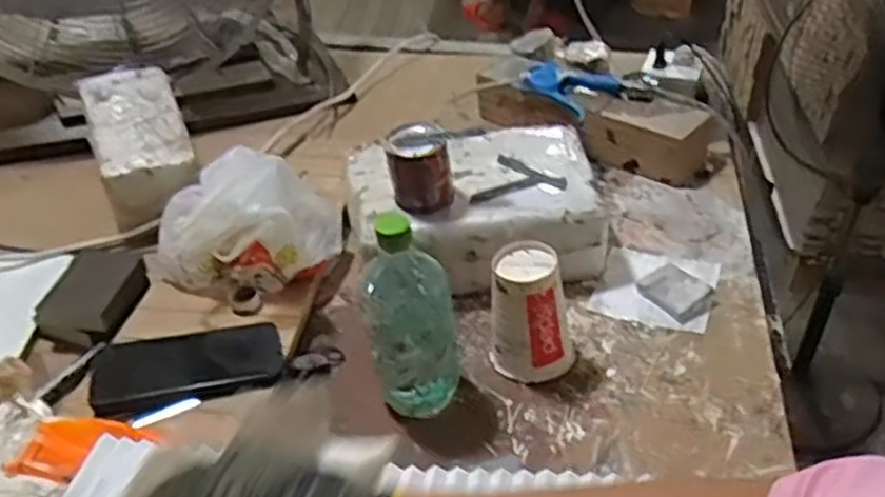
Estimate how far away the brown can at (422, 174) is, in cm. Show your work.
Edges: (410, 123), (429, 215)
True span parallel to the image plane ~ 9.9 cm
Apparent span = sqrt((429 - 410)**2 + (215 - 123)**2) = 94 px
Focal length ~ 810 px
Distance = focal length * true span / apparent span = 810 * 9.9 / 94 = 85.3 cm
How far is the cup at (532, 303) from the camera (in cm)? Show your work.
Edges: (514, 242), (539, 384)
True span parallel to the image plane ~ 14.2 cm
Apparent span = sqrt((539 - 514)**2 + (384 - 242)**2) = 144 px
Distance = focal length * true span / apparent span = 810 * 14.2 / 144 = 79.9 cm
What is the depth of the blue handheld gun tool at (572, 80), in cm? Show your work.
Edges: (518, 82), (630, 87)
True span parallel to the image plane ~ 15.1 cm
Apparent span = sqrt((630 - 518)**2 + (87 - 82)**2) = 112 px
Distance = focal length * true span / apparent span = 810 * 15.1 / 112 = 109.2 cm
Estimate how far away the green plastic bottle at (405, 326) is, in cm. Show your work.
Edges: (392, 210), (426, 419)
True span parallel to the image plane ~ 19.2 cm
Apparent span = sqrt((426 - 392)**2 + (419 - 210)**2) = 212 px
Distance = focal length * true span / apparent span = 810 * 19.2 / 212 = 73.4 cm
